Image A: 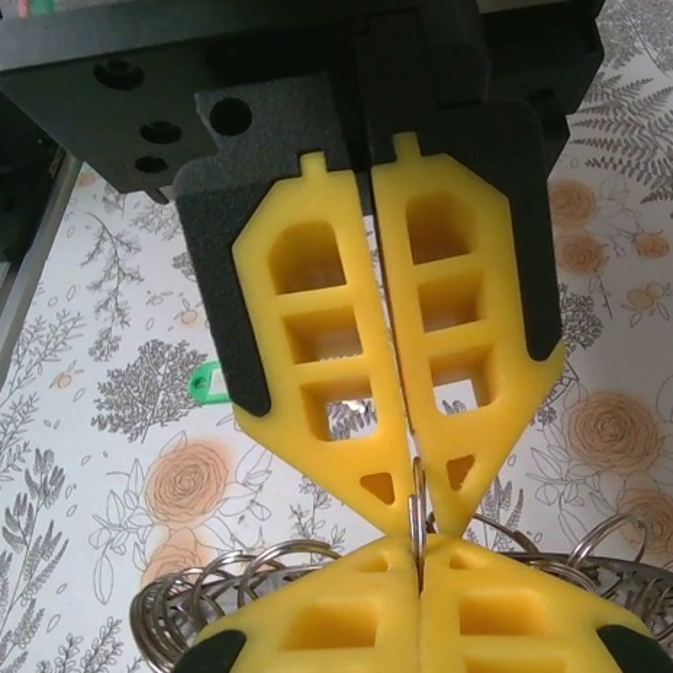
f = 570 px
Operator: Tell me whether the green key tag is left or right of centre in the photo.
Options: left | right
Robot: left
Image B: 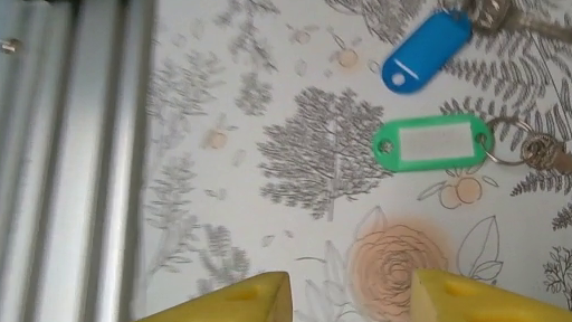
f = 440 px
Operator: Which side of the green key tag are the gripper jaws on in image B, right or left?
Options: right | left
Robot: left
